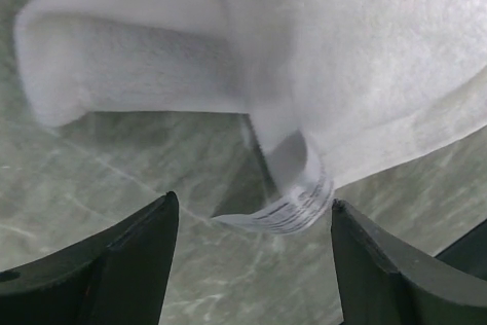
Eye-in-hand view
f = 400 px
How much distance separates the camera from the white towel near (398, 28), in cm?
The white towel sits 14.4 cm from the camera.
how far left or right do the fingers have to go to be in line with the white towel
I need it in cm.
Relative to the jaws, the side-to-side position of the white towel is 5.1 cm right.
